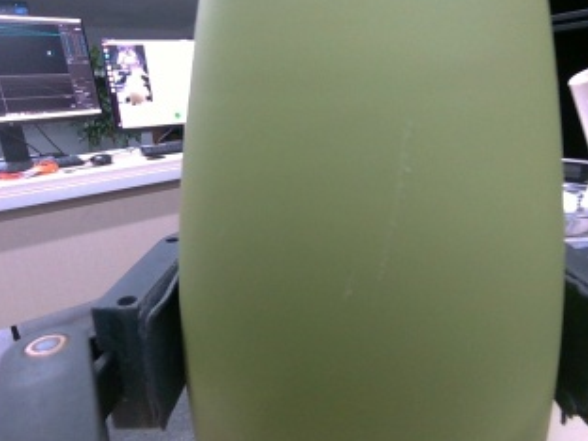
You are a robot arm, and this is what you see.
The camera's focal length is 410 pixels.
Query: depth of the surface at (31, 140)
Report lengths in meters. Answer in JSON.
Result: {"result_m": 1.734}
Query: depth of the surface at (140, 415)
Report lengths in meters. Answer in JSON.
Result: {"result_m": 0.073}
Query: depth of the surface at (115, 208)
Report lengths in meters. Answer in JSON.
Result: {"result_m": 1.385}
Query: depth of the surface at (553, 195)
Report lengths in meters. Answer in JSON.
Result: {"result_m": 0.053}
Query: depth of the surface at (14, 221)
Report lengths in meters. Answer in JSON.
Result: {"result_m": 1.242}
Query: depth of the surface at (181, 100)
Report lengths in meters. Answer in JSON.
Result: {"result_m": 1.768}
